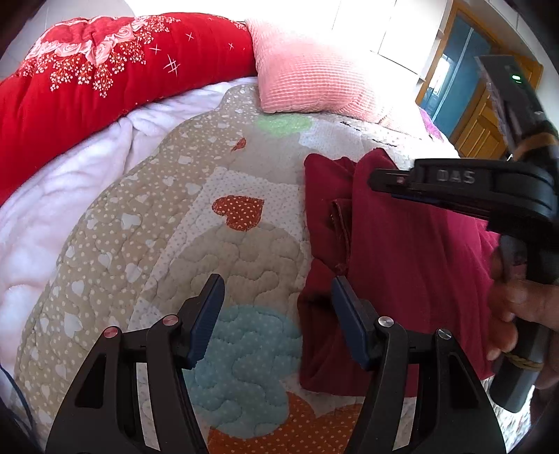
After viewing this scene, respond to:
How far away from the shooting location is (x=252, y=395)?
0.097 metres

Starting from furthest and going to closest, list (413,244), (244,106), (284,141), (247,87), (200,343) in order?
(247,87), (244,106), (284,141), (413,244), (200,343)

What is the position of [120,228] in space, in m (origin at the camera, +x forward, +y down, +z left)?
(0.139, 0.000, 0.124)

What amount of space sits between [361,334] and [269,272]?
0.090 meters

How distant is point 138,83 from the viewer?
218 mm

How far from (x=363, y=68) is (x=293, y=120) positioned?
18.2 cm

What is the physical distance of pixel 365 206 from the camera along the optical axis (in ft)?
0.515

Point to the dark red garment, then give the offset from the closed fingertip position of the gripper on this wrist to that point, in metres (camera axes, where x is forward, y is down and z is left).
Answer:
[412,265], offset (0.011, -0.006, -0.107)

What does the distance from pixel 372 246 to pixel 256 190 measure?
11.8cm

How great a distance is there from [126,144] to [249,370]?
0.957 feet

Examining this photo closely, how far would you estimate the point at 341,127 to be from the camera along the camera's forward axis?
31.8 centimetres

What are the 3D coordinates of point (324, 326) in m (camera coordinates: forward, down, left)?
(0.119, 0.060, -0.029)

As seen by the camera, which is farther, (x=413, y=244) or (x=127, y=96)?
(x=127, y=96)

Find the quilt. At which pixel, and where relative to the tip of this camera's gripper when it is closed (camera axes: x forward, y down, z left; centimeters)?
(217, 251), offset (2.3, -1.8, 4.3)

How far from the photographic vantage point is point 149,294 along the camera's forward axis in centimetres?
12.1

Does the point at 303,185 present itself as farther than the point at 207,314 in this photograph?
Yes

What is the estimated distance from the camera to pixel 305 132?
0.284m

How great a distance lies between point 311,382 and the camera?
9.8 cm
